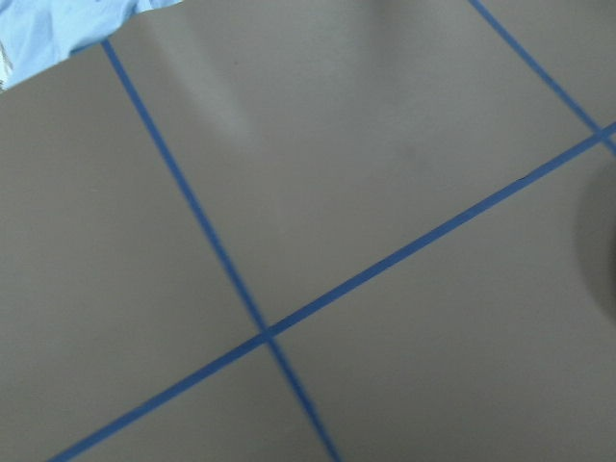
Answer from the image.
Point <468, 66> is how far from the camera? 48.4 cm
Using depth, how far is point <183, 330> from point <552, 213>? 38.2 cm
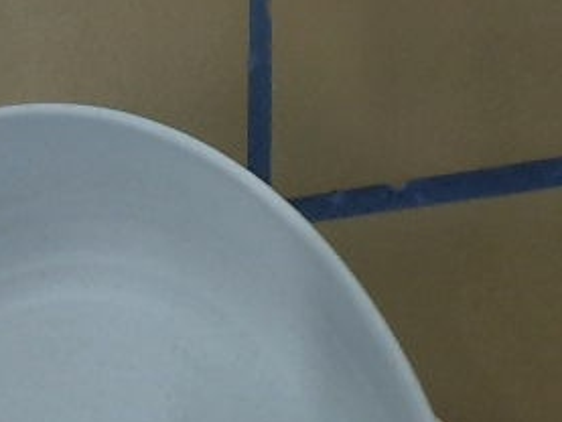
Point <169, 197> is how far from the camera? 19.8 cm
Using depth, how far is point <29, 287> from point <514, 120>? 15.0 cm
